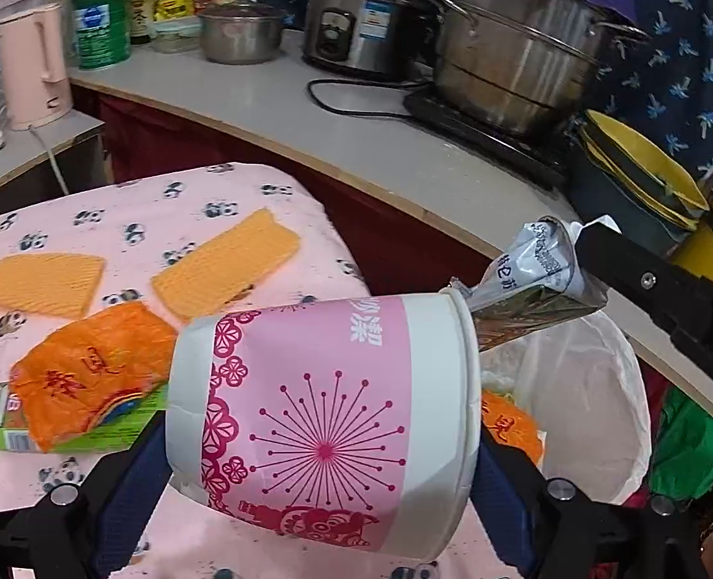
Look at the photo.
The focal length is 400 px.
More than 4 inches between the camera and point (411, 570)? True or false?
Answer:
true
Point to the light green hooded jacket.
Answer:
This photo doesn't show any light green hooded jacket.
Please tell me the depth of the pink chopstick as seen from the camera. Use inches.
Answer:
I can't answer that: there isn't a pink chopstick in the photo.
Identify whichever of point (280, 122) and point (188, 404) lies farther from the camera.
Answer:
Point (280, 122) lies farther out.
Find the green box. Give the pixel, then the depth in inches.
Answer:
(16, 432), 7.4 inches
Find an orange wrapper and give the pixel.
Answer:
(93, 373)
